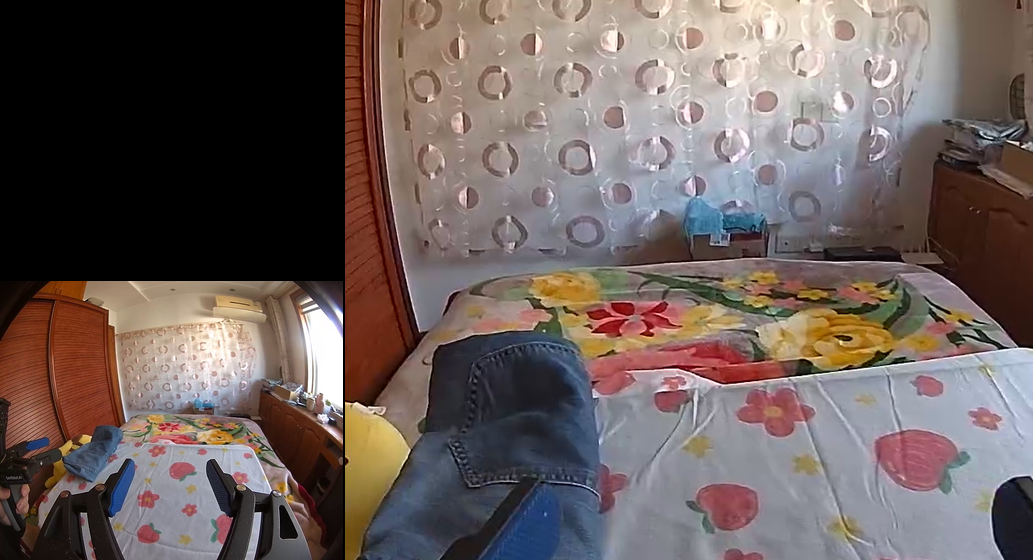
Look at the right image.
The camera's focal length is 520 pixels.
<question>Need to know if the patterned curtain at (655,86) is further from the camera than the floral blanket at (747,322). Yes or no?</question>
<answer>yes</answer>
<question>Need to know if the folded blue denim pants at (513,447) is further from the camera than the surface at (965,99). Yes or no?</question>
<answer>no</answer>
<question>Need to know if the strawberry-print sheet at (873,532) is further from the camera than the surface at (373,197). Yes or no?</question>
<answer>no</answer>
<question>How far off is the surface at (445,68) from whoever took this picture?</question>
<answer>Somewhere near 180.8 centimeters.</answer>
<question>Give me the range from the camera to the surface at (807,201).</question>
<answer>I'd say 214.0 centimeters.</answer>
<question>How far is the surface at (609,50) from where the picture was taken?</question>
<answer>It's about 187.0 centimeters away.</answer>
